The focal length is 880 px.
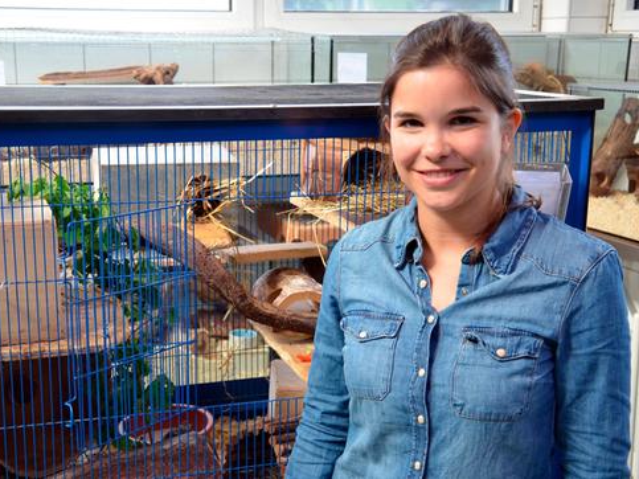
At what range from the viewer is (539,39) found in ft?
12.7

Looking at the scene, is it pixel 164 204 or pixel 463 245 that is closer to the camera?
pixel 463 245

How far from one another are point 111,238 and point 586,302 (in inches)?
44.2

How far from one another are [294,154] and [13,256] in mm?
758

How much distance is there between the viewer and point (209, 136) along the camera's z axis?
1.73m

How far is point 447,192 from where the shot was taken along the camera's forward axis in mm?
1103

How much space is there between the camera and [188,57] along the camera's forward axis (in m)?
3.70

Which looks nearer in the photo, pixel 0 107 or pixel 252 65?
pixel 0 107

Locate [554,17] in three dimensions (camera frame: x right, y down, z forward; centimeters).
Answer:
(108, -101, 410)

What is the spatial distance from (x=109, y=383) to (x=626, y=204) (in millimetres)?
1697

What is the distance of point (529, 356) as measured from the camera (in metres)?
1.06

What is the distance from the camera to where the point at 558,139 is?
201cm

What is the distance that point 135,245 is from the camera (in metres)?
1.93

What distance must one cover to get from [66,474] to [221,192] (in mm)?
757

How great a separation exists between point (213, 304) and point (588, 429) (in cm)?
134

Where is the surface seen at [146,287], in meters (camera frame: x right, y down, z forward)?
(-0.38, 0.10, 1.91)

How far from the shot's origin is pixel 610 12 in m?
3.92

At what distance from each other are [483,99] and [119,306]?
3.62 feet

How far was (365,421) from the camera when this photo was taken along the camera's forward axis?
1.16 metres

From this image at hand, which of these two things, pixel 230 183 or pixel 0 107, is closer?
pixel 0 107

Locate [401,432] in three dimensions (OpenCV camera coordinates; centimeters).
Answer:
(10, 24, 112)

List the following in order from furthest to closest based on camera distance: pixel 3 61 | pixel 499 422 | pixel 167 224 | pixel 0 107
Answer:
pixel 3 61, pixel 167 224, pixel 0 107, pixel 499 422

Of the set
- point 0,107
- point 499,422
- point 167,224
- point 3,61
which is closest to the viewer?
point 499,422
